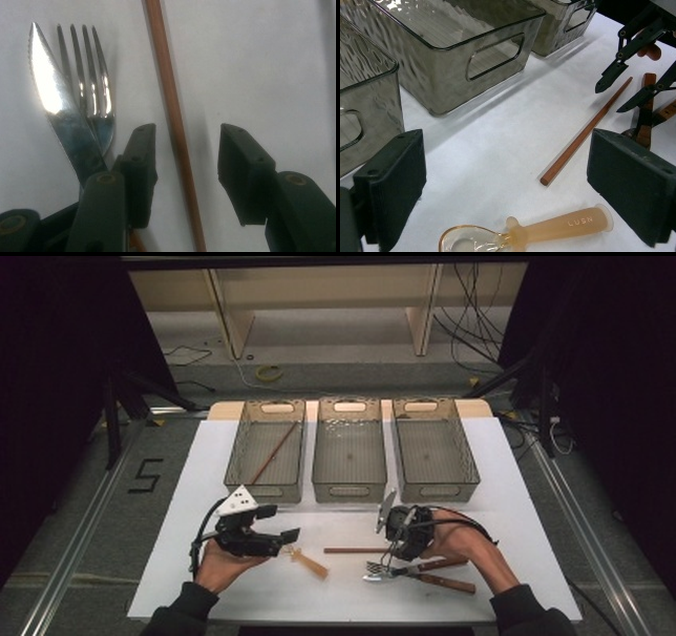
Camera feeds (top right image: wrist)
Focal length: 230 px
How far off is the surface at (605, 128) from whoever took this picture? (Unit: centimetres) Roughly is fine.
The camera sees the surface at (605, 128) at a depth of 27 centimeters.
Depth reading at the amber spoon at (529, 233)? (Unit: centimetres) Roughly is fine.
The amber spoon at (529, 233) appears at a camera distance of 16 centimeters.
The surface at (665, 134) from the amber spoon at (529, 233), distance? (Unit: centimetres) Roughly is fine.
Going straight from the surface at (665, 134) to the amber spoon at (529, 233) covers 23 centimeters.
